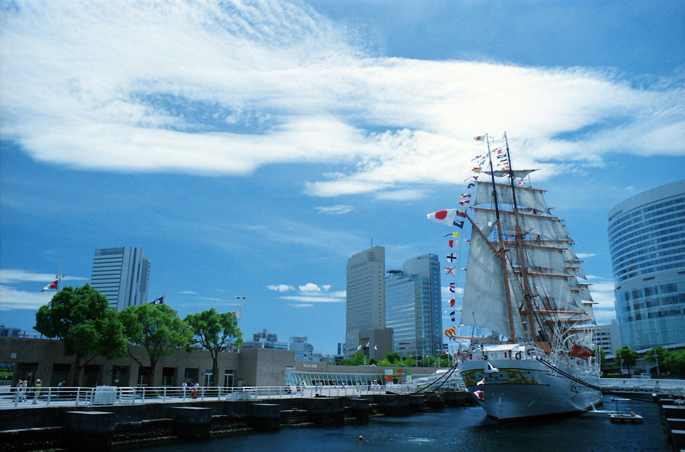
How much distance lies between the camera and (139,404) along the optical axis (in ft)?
113

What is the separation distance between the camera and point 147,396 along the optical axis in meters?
44.2

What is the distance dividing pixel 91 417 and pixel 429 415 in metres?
42.8

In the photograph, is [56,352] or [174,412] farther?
[56,352]

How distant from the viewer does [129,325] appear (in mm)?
54656

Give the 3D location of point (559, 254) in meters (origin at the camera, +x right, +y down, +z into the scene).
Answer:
(34.28, 4.45, 77.88)

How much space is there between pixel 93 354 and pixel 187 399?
17613mm

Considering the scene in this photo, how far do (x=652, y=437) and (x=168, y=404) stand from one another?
3717 centimetres

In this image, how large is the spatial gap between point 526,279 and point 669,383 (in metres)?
25.0

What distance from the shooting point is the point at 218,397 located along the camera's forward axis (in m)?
43.8

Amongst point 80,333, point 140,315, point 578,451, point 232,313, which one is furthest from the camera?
point 232,313

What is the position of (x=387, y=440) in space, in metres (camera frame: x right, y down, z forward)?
(3.37, 16.14, 36.94)

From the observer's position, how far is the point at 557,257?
77.1 m

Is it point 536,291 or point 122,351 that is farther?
point 536,291

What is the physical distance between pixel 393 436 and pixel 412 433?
11.0ft

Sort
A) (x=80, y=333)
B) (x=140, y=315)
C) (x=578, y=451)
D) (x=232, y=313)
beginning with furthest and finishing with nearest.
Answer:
(x=232, y=313), (x=140, y=315), (x=80, y=333), (x=578, y=451)

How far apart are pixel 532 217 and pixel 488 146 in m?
14.9

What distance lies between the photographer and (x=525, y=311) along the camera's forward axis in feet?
225

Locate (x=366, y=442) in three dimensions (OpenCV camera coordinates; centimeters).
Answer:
(176, 1578, 3584)

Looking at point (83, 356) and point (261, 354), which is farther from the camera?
point (261, 354)

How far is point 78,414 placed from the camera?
2834cm

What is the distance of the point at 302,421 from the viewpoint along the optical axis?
45781 mm

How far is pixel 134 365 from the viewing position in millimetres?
60688
